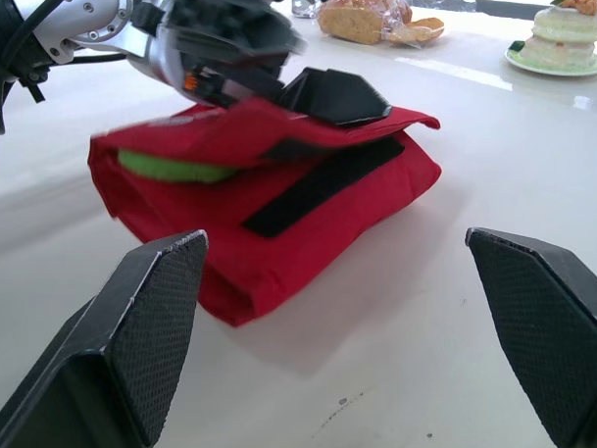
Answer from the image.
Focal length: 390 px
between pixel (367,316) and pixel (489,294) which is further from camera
Pixel (367,316)
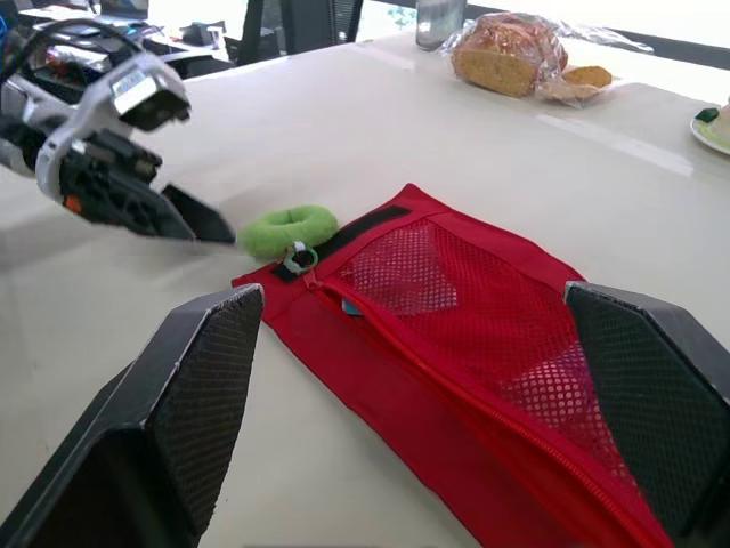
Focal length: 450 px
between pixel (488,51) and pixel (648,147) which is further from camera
Pixel (488,51)
